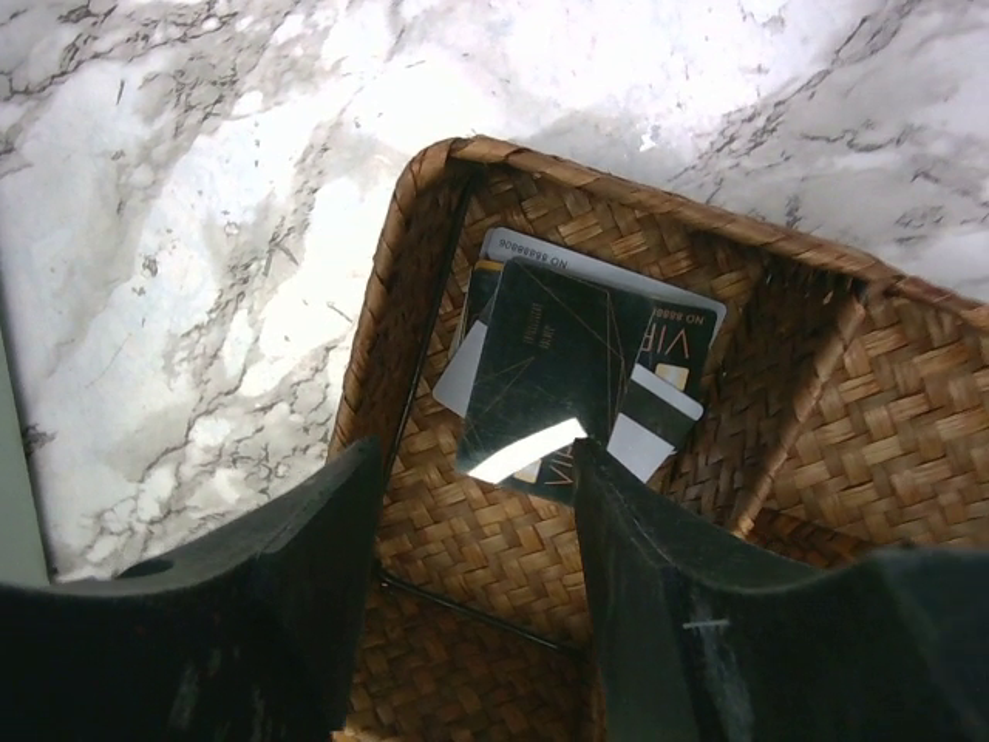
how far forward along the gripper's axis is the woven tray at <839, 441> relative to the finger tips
4 cm.

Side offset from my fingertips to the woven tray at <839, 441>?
13 cm to the right.

